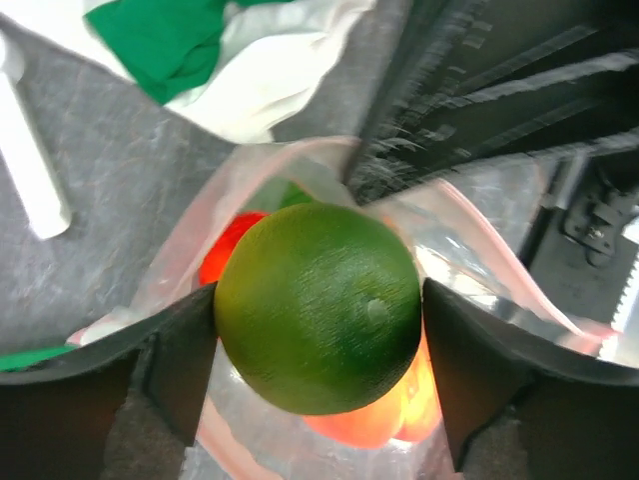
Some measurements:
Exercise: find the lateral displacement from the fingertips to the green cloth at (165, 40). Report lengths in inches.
left 5.8 inches

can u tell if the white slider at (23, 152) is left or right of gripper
left

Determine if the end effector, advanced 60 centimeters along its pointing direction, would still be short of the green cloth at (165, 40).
no

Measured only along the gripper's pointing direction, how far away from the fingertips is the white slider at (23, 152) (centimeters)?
around 21.6 centimeters

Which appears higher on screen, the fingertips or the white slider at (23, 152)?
the white slider at (23, 152)

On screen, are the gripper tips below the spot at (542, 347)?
no

